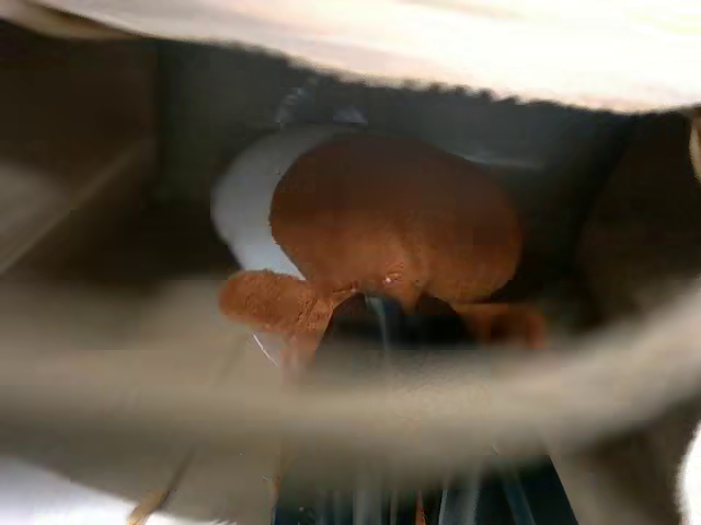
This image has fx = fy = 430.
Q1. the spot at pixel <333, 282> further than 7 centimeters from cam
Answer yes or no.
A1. Yes

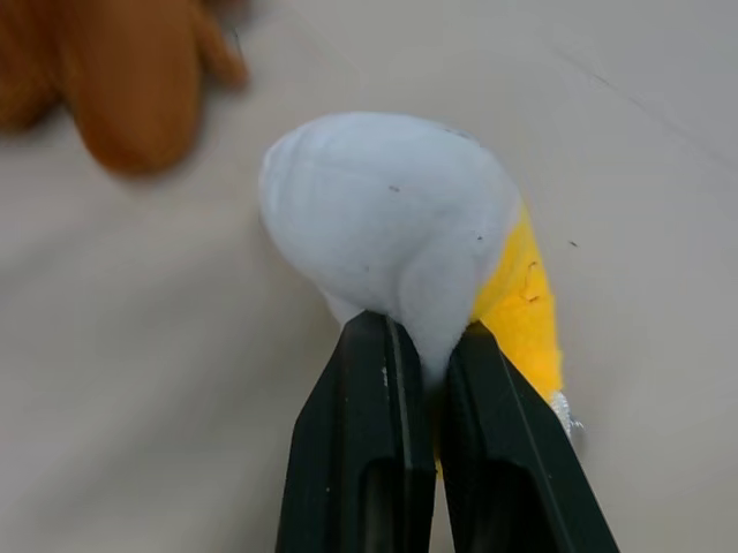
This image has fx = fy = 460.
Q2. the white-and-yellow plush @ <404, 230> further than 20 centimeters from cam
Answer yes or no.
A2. No

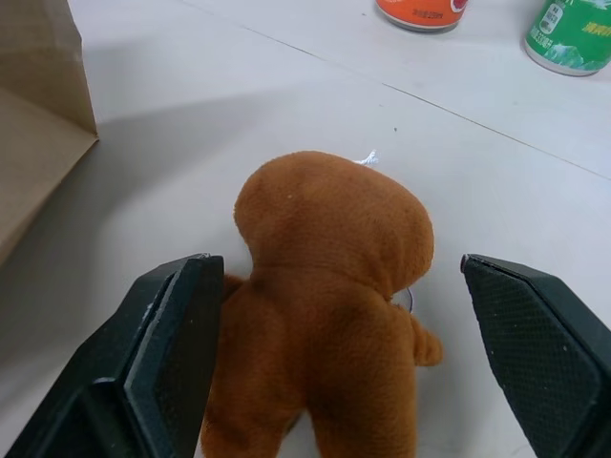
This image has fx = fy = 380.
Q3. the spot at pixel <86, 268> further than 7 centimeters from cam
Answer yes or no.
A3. Yes

